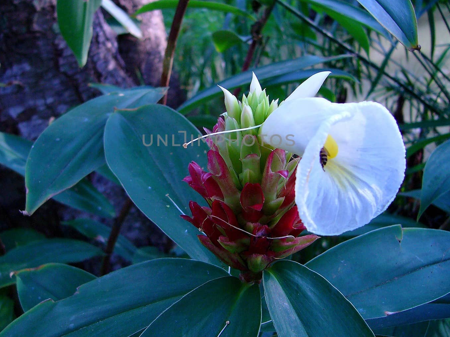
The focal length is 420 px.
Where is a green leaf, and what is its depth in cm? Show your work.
Location: (261, 76)
Endpoints: (177, 108), (347, 56)
Size in the image = √((347 - 177)² + (108 - 56)²) = 178 px
Actual size ≈ 15.1 cm
Distance from the camera = focal length × actual size / size in the image = 420 × 15.1 / 178 = 35.6 cm
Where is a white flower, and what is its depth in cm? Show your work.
Location: (339, 157)
Endpoints: (299, 86), (372, 218)
Size in the image = √((372 - 299)² + (218 - 86)²) = 151 px
Actual size ≈ 6.4 cm
Distance from the camera = focal length × actual size / size in the image = 420 × 6.4 / 151 = 17.8 cm
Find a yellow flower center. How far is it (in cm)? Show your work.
Location: (328, 150)
Endpoints: (322, 169), (333, 137)
Size in the image = √((333 - 322)² + (169 - 137)²) = 34 px
Actual size ≈ 1.5 cm
Distance from the camera = focal length × actual size / size in the image = 420 × 1.5 / 34 = 18.5 cm
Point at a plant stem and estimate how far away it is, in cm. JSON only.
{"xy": [258, 31], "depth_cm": 44.2}
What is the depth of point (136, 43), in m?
0.593
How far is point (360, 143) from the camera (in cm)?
18.2
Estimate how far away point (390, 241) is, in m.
0.245
